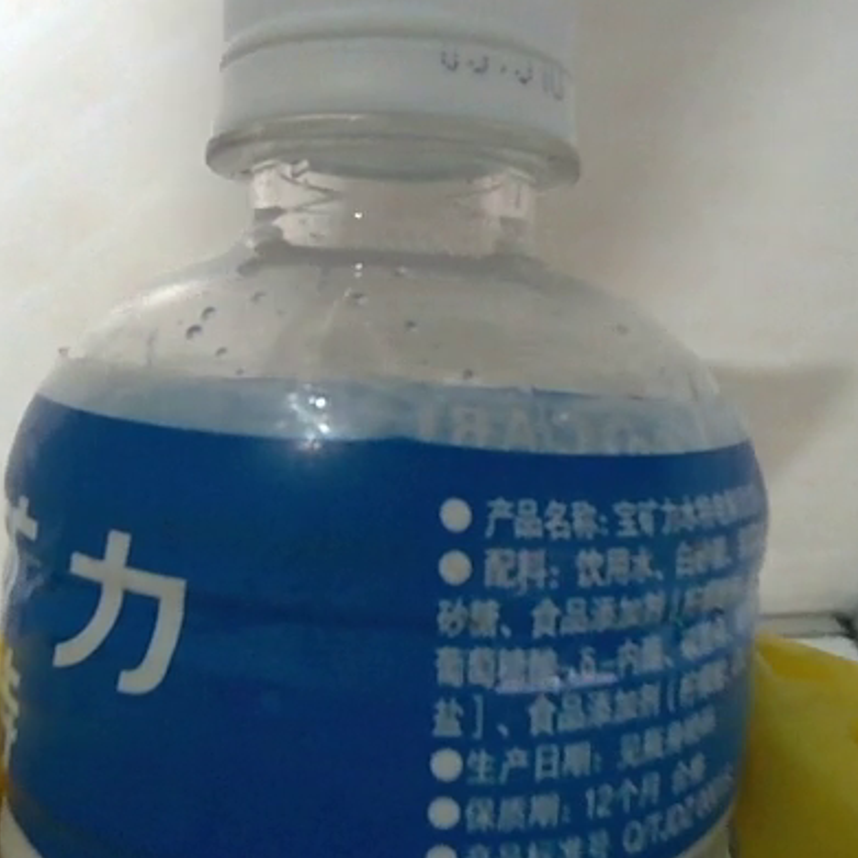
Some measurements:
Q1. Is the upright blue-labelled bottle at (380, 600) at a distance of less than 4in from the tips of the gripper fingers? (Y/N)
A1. Y

